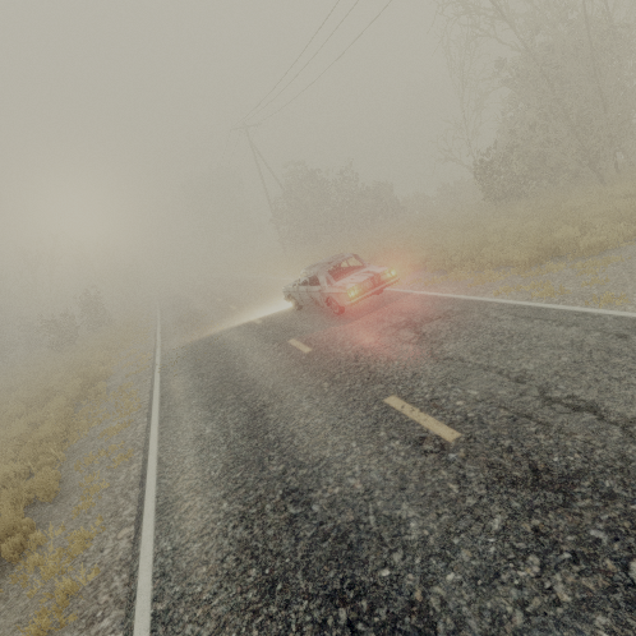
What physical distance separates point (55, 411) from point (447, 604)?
13.0m

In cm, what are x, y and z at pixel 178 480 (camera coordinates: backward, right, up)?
(-629, -210, -243)

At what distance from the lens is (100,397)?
13169 millimetres

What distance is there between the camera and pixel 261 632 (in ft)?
11.4

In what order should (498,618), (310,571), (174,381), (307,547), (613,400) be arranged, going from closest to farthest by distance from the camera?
(498,618), (310,571), (307,547), (613,400), (174,381)

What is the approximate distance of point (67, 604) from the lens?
491 centimetres

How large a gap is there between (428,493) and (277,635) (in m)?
1.76

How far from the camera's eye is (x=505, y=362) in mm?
5895

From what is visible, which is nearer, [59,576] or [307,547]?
[307,547]

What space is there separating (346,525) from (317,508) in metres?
0.48

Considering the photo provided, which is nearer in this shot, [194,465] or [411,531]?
[411,531]

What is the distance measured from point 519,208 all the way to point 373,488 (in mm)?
14832

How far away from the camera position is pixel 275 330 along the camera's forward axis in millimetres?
12294

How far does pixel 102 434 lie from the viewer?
32.5 ft

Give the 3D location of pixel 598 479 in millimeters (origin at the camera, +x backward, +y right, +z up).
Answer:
(-3548, 2369, -1356)

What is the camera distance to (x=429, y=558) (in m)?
3.46

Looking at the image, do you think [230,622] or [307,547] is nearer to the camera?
[230,622]

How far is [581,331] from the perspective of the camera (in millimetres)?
6022

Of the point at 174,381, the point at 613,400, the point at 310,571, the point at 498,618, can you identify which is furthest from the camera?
the point at 174,381

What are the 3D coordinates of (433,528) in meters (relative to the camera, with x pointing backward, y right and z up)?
(-3.71, 1.02, -1.84)

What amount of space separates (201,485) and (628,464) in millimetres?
4995

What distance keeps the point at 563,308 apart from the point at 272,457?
5.43 metres
